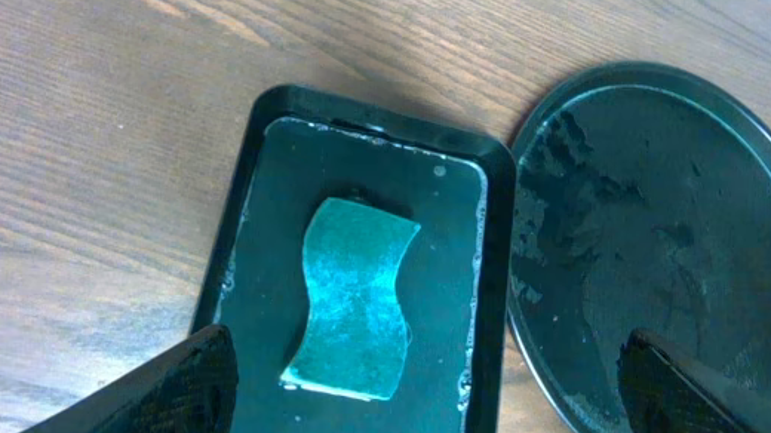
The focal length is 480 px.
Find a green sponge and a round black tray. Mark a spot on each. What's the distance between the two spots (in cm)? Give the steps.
Green sponge: at (347, 362), depth ≈ 28.9 cm
Round black tray: at (673, 239), depth ≈ 42.4 cm
Difference in the image plane ≈ 27.1 cm
Depth difference = 42.4 − 28.9 = 13.5 cm
Total distance = √(difference in the image plane² + depth difference²) = √(27.1² + 13.5²) = 30.3 cm
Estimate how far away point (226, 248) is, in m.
0.30
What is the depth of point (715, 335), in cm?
40.9
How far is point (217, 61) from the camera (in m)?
0.34
